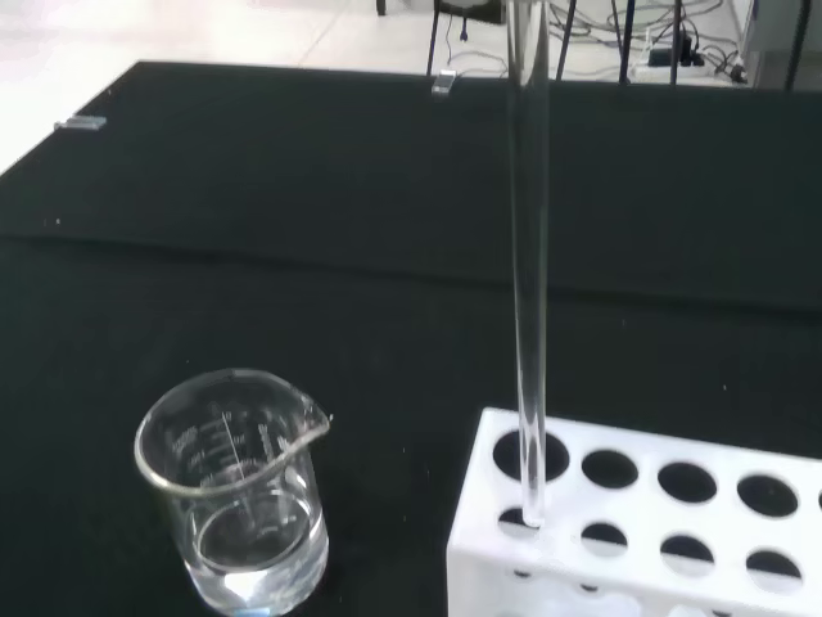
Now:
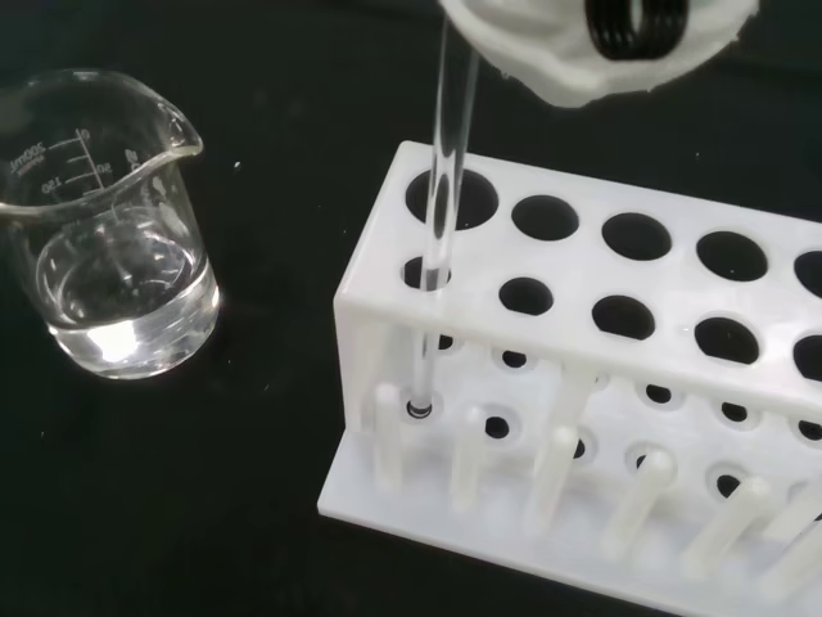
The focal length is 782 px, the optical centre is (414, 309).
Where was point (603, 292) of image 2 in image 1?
[666, 532]
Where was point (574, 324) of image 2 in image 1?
[647, 563]
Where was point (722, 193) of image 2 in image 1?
[750, 419]
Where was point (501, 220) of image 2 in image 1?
[573, 472]
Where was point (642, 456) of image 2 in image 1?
out of view
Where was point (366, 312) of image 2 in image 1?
[473, 559]
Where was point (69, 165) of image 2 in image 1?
[213, 439]
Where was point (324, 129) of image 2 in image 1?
[400, 380]
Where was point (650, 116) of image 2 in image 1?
[676, 353]
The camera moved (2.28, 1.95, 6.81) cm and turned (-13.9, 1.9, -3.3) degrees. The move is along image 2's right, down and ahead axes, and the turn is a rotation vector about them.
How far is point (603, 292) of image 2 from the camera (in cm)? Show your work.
In image 1: (666, 532)
Lens distortion: small
With the camera's turn undone = (666, 532) rotated by (13.9, -1.9, 3.3) degrees = (621, 348)
Shift in y = 348 - 292 = 56 px
Pixels from centre = 348 - 309 = 39 px
Depth = (focal length · move down - pixels from centre · move ahead) / shift = (782 · 1.95 - 39 · 6.81) / 56 = (1524.9 - 265.59) / 56 = 1259.31 / 56 = 22.5 cm
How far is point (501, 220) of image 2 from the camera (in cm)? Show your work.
In image 1: (573, 472)
Lens distortion: small
With the camera's turn undone = (573, 472) rotated by (13.9, -1.9, 3.3) degrees = (539, 288)
Shift in y = 288 - 220 = 68 px
Pixels from centre = 288 - 309 = -21 px
Depth = (focal length · move down - pixels from centre · move ahead) / shift = (782 · 1.95 - (-21) · 6.81) / 68 = (1524.9 - (-143.01)) / 68 = 1667.91 / 68 = 24.5 cm
